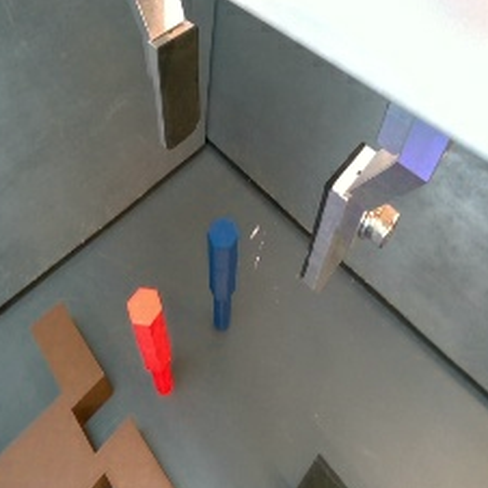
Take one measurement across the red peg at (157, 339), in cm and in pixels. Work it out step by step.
Actual size ≈ 2.3 cm
Opposite edges: (138, 344), (169, 337)
Size in pixels = √((169 - 138)² + (344 - 337)²) = 32 px
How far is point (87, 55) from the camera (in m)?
0.353
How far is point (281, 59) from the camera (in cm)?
38.8
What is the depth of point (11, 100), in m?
0.318
